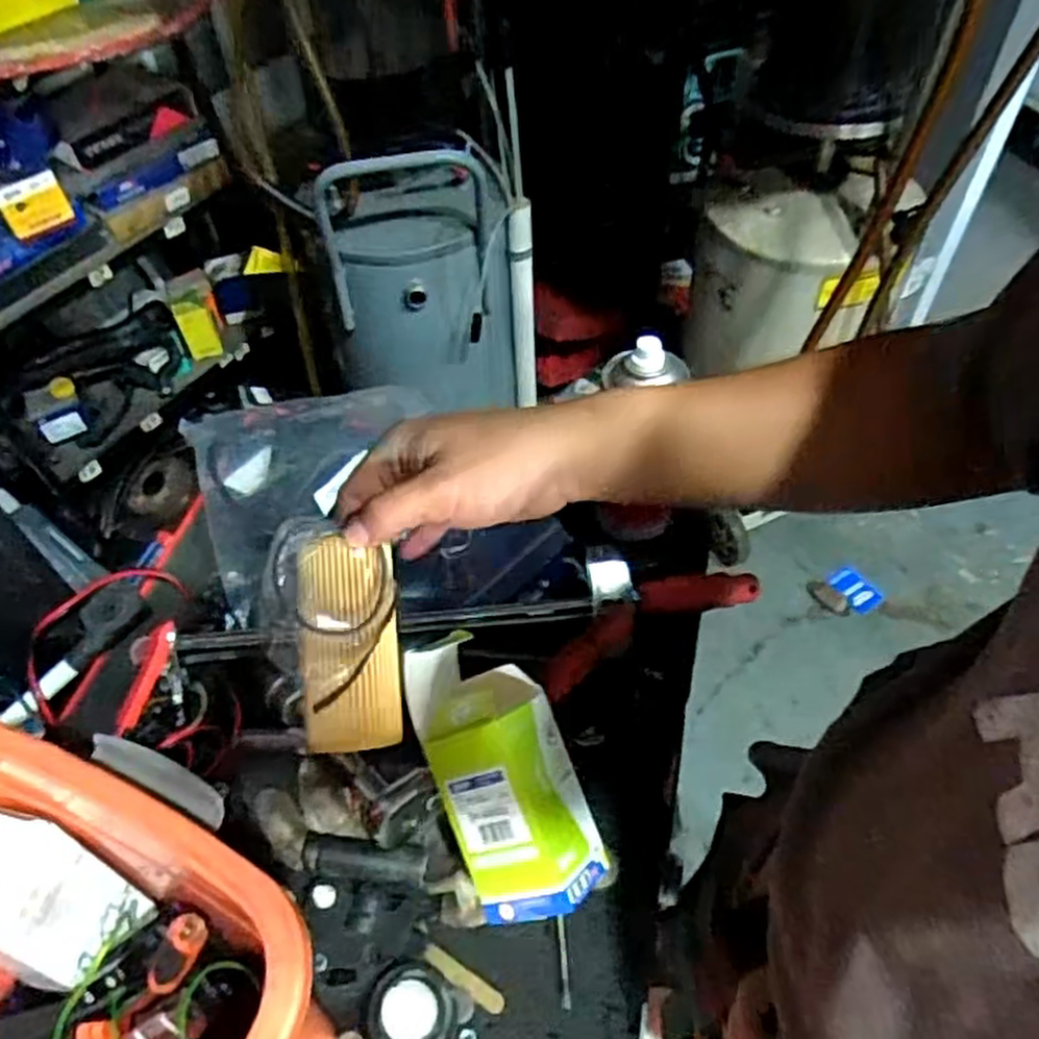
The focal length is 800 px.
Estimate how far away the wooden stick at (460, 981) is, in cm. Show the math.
Opposite edges: (425, 947), (503, 1011)
Actual size: about 6.1 cm
Apparent size = sqrt((503 - 425)^2 + (1011 - 947)^2) = 101 px
Depth = focal length * actual size / apparent size = 800 * 6.1 / 101 = 48.3 cm
